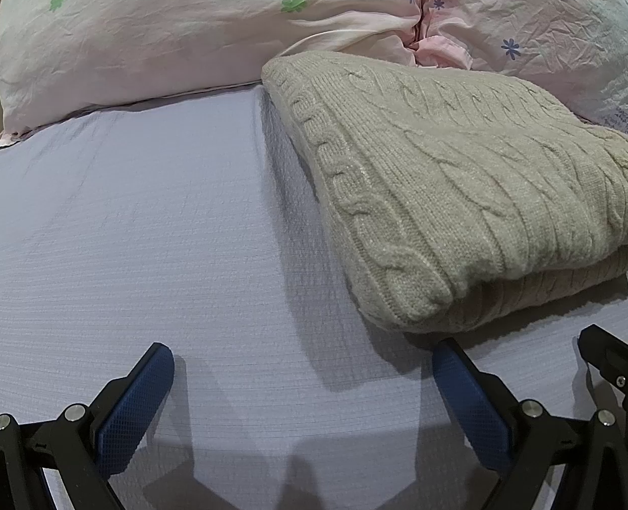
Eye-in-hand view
**Check which of the spot at column 148, row 260 and the spot at column 153, row 505 is farther from the camera.**
The spot at column 148, row 260

**Range to the spot at column 212, row 268?**
14.6 cm

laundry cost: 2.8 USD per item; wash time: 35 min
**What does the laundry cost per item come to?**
The laundry cost is 2.8 USD per item.

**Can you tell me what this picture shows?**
A folded cream cable-knit item rests on a pale lavender-grey sheet, with light floral-patterned fabric behind it and black gripper fingers with blue pads in front.

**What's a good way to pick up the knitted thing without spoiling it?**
Grip a thick fold gently, without snagging the yarn.

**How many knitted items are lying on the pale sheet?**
There is one knitted item on the sheet.

